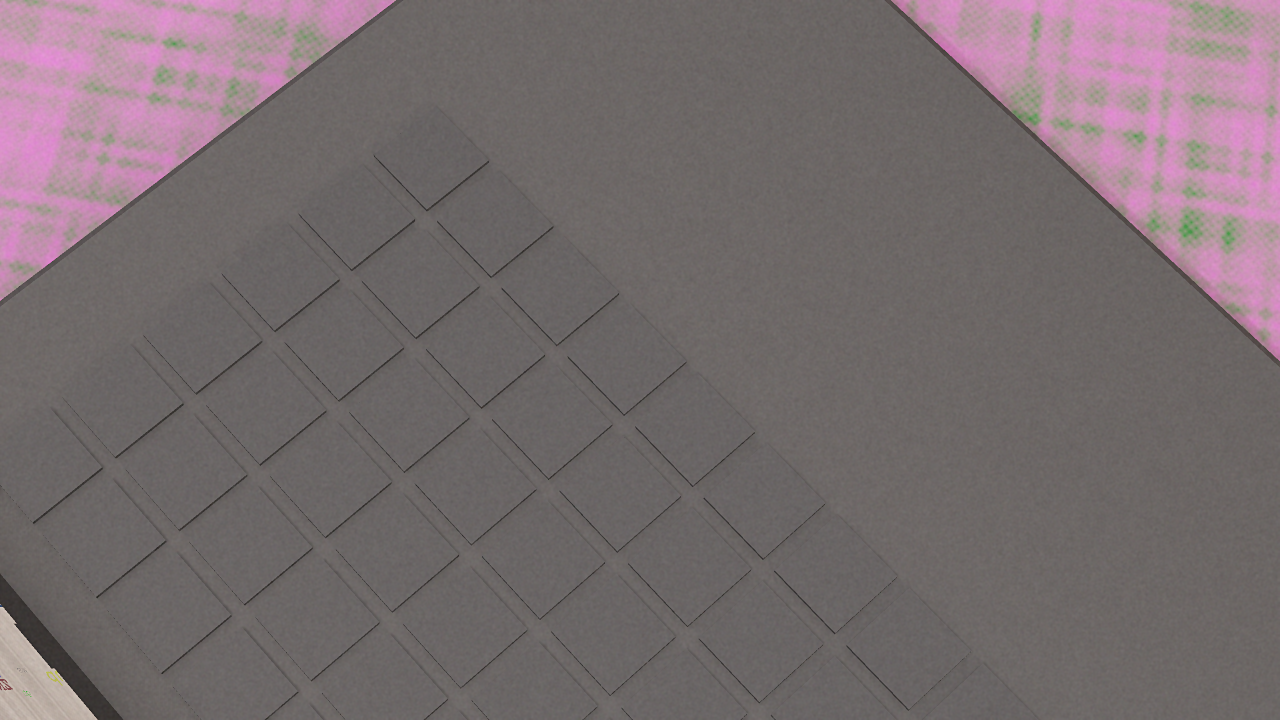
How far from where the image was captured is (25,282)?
446 mm

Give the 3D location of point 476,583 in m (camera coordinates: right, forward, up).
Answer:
(-0.030, 0.424, -0.041)

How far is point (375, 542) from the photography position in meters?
0.426

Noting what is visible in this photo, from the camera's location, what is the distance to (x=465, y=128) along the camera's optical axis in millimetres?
459

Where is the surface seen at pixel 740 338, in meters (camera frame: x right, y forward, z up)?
(0.019, 0.444, 0.004)

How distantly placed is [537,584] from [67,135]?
138 mm

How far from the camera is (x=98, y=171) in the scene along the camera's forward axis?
467 mm

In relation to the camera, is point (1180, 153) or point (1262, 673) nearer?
point (1262, 673)

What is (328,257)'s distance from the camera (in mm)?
448

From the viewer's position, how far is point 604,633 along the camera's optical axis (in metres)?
0.421

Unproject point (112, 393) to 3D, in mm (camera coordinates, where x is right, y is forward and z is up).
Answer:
(-99, 436, -6)

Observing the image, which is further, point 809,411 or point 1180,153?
point 1180,153

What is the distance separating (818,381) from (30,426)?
14.8 cm

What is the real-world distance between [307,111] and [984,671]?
0.171 meters

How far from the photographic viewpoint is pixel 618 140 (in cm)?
45.9

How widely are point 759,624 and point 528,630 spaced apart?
4.2cm

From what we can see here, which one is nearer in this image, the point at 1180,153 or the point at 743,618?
the point at 743,618

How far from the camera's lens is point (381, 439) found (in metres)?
0.433

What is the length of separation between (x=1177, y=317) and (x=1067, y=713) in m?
0.082

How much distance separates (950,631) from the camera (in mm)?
422

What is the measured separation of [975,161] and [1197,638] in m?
0.103
